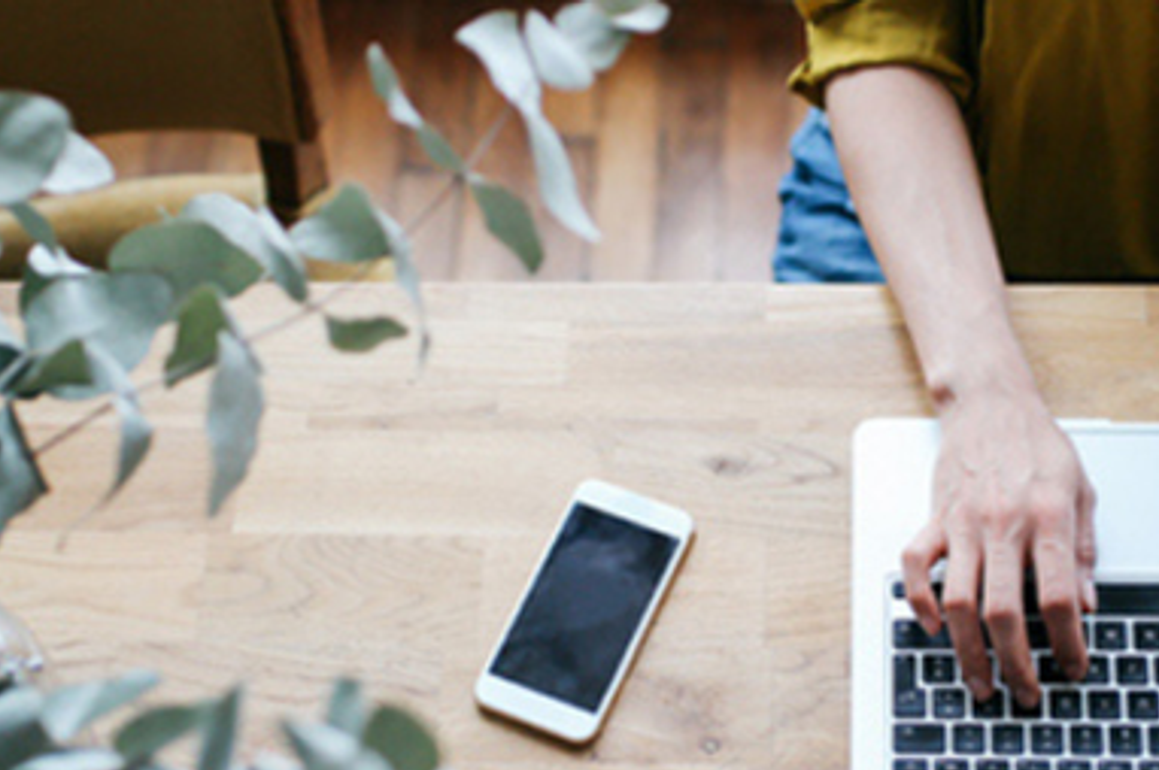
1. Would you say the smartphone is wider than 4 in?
Nope.
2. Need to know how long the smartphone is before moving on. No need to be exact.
5 in.
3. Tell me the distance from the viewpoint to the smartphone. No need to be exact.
44 in.
